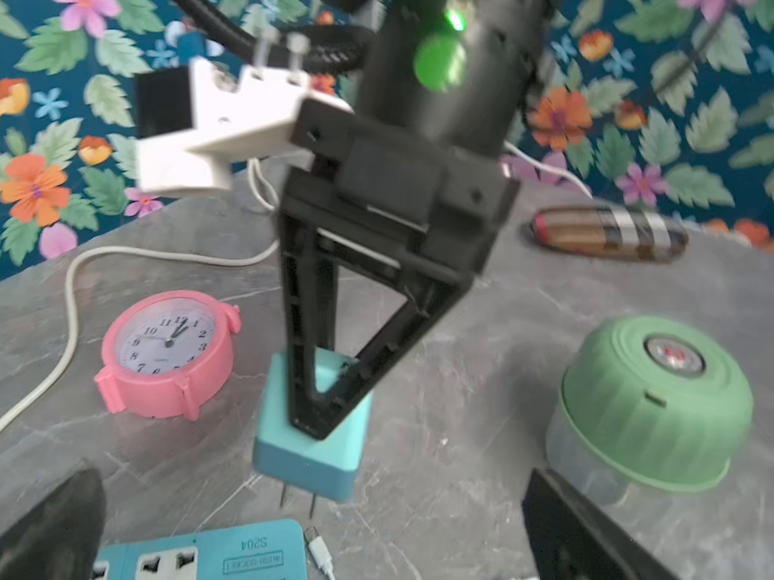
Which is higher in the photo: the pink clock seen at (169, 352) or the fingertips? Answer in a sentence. The pink clock seen at (169, 352) is higher in the photo.
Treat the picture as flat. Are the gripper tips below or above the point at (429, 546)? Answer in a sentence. In the picture, the gripper tips are above the point at (429, 546).
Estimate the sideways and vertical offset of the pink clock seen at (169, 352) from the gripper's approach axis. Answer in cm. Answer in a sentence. To line the gripper up with the pink clock seen at (169, 352) in its own frame, it should move 13 centimeters left and 15 centimeters down.
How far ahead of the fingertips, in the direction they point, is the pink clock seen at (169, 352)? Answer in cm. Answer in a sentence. Along where the gripper points, the separation between its tips and the pink clock seen at (169, 352) is 22 centimeters.
